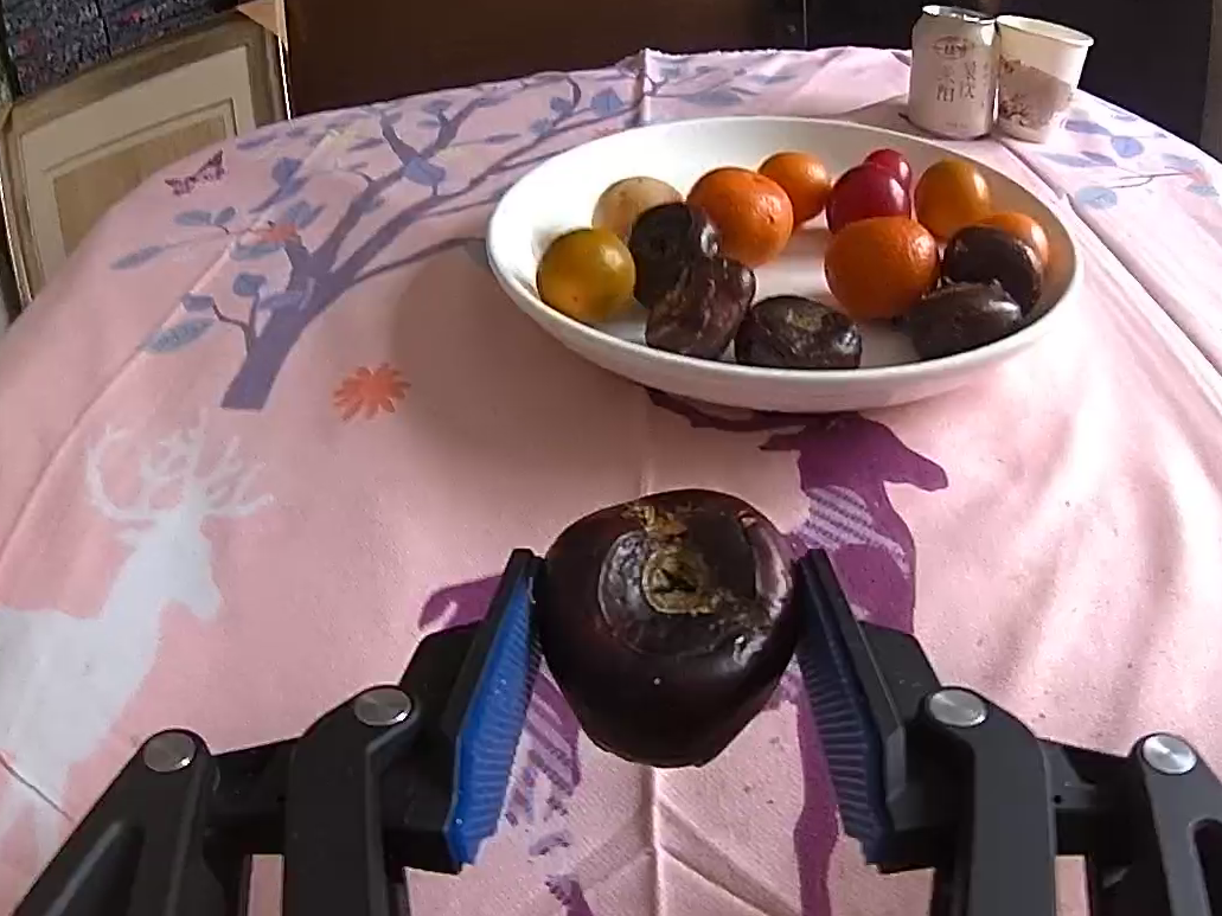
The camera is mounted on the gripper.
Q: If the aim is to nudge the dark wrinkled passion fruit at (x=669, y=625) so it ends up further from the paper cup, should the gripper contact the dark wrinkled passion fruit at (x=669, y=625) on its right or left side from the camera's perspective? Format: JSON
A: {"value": "right"}
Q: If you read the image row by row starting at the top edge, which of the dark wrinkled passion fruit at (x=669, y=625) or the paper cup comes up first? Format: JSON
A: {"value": "the paper cup"}
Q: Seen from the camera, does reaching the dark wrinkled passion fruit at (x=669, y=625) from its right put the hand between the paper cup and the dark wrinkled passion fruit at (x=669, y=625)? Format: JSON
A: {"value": "yes"}
